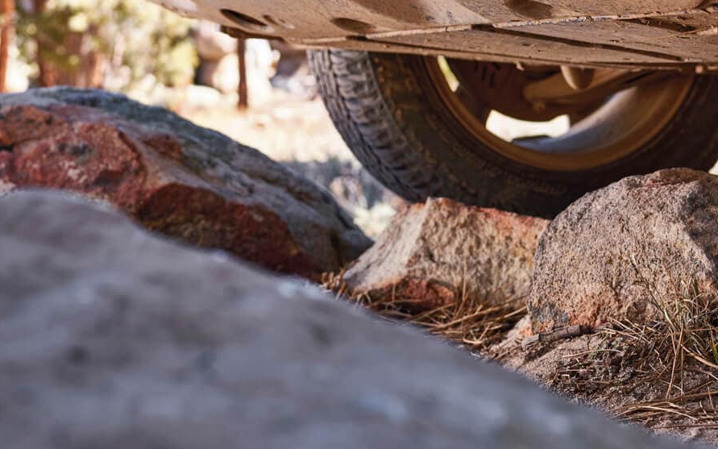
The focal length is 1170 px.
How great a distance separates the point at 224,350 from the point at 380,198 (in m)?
5.62

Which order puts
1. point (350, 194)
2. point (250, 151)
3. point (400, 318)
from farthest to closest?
1. point (350, 194)
2. point (250, 151)
3. point (400, 318)

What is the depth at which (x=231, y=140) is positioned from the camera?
156 inches

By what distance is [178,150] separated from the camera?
11.3 feet

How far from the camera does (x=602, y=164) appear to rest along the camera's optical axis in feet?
12.0

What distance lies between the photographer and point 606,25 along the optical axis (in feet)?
7.04

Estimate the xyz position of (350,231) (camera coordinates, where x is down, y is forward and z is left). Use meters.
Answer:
(0.02, 3.79, 0.03)

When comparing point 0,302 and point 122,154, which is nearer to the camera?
point 0,302

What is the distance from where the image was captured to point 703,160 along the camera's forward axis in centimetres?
374

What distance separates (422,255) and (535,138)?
3.43ft

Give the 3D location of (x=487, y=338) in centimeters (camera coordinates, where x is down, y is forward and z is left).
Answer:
(26, 274, -30)

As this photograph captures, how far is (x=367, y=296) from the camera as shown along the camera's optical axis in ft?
9.78

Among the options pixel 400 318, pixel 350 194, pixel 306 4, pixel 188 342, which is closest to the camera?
pixel 188 342

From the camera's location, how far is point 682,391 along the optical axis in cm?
217

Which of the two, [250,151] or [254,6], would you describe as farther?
[250,151]

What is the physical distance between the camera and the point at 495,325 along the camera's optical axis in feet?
9.28

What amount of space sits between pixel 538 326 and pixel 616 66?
2.32ft

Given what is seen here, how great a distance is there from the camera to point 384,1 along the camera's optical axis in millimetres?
2326

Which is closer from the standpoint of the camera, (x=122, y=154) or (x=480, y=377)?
(x=480, y=377)

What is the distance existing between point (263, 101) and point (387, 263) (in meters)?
23.6

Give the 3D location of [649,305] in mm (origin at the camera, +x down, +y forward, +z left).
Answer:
(162, 2373, -582)

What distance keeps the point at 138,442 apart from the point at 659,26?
5.17 ft

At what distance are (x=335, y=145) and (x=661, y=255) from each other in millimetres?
8642
